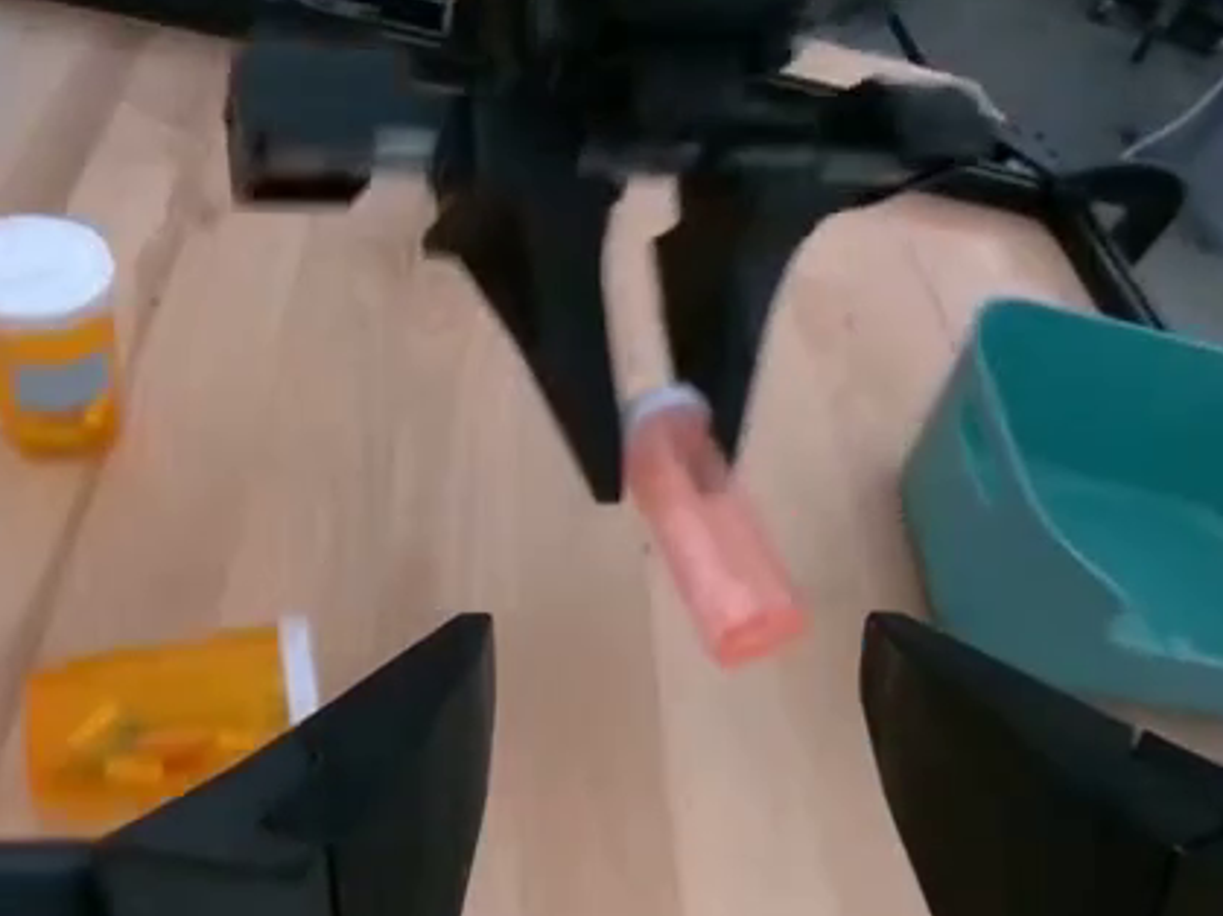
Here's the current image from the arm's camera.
### To get to the cap seen at column 27, row 264 in this view, which way must the small pink bottle slide, left or right?
left

### I'm curious, is the small pink bottle wider than 1cm? Reply YES or NO.
YES

### Given the small pink bottle, is the cap seen at column 27, row 264 down or up from it in the picture?
up

